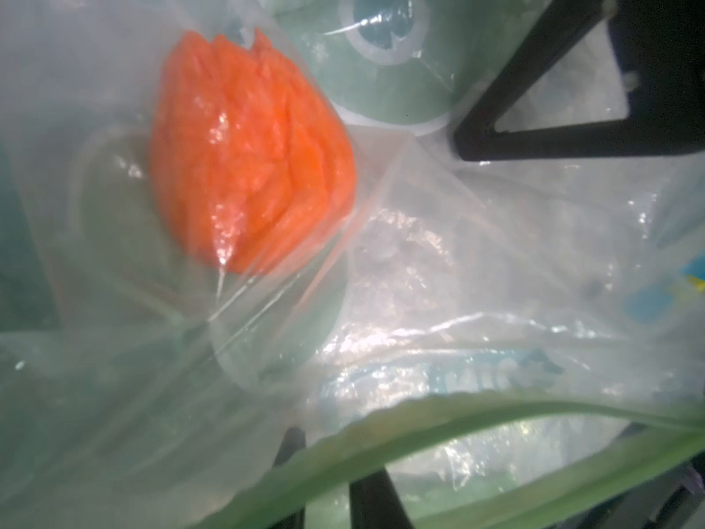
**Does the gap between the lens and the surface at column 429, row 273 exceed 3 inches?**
yes

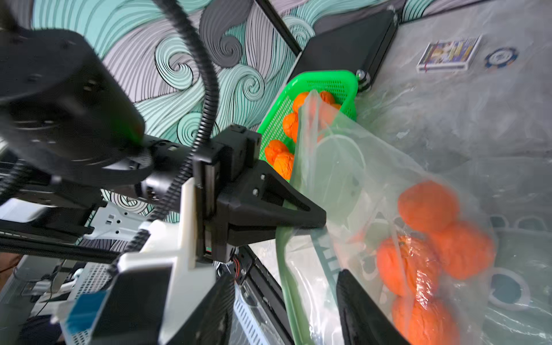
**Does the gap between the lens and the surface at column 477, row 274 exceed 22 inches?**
no

